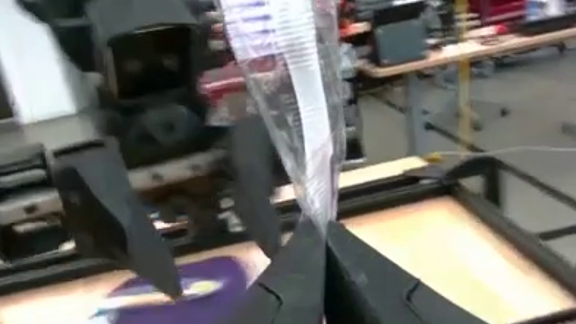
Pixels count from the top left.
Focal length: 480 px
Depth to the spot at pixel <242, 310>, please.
It's about 0.066 meters away.

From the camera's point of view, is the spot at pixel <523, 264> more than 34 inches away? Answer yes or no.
No.

